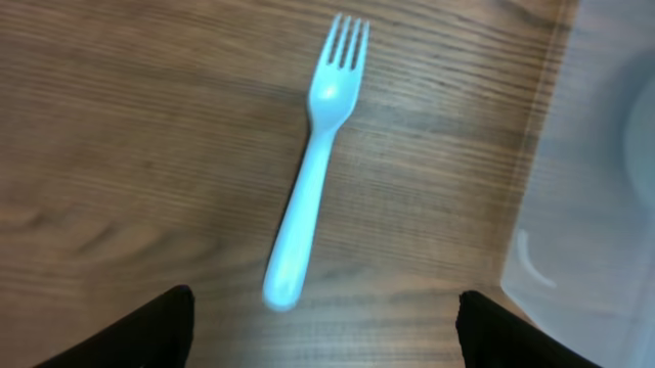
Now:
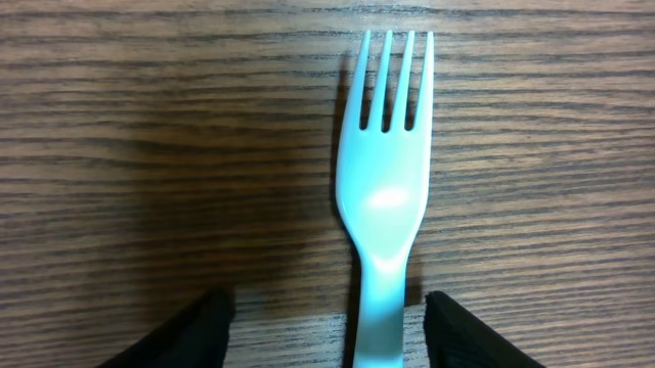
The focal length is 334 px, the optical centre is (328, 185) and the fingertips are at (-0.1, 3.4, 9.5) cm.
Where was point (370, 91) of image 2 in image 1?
[335, 47]
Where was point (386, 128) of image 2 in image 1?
[340, 67]
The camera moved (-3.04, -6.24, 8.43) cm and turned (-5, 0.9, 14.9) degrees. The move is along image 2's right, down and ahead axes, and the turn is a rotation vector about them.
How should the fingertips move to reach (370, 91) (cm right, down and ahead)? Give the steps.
Same point in image 1: (335, 47)
Lens distortion: small
With the camera's turn undone = (335, 47) rotated by (5, -0.9, -14.9) degrees = (289, 15)
Parallax in x = 289 - 370 = -81 px
Pixels from centre = 289 - 328 = -39 px
Depth = (focal length * move right - pixels from centre * move ahead) / parallax = (334 * (-3.04) - (-39) * 8.43) / (-81) = (-1015.36 - (-328.77)) / (-81) = -686.59 / (-81) = 8.5 cm
Right of the camera = (x - centre x) * depth / focal length = (370 - 328) * 8.5 / 334 = 1.1 cm
Down from the camera = (y - centre y) * depth / focal length = (91 - 185) * 8.5 / 334 = -2.4 cm
Offset = (right, down, depth) - fingertips = (1.1, -2.4, 8.5) - (-0.1, 3.4, 9.5) = (1.2, -5.8, -1.0) cm
Between the fingers? no
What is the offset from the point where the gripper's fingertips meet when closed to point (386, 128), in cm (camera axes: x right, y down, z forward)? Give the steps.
Same point in image 1: (340, 67)
Lens distortion: small
With the camera's turn undone = (340, 67) rotated by (5, -0.9, -14.9) degrees = (299, 35)
Parallax in y = 35 - 128 = -93 px
Pixels from centre = 35 - 185 = -150 px
Depth = (focal length * move down - pixels from centre * move ahead) / parallax = (334 * (-6.24) - (-150) * 8.43) / (-93) = (-2084.16 - (-1264.5)) / (-93) = -819.66 / (-93) = 8.8 cm
Right of the camera = (x - centre x) * depth / focal length = (386 - 328) * 8.8 / 334 = 1.5 cm
Down from the camera = (y - centre y) * depth / focal length = (128 - 185) * 8.8 / 334 = -1.5 cm
Offset = (right, down, depth) - fingertips = (1.5, -1.5, 8.8) - (-0.1, 3.4, 9.5) = (1.6, -4.9, -0.7) cm
Between the fingers? no
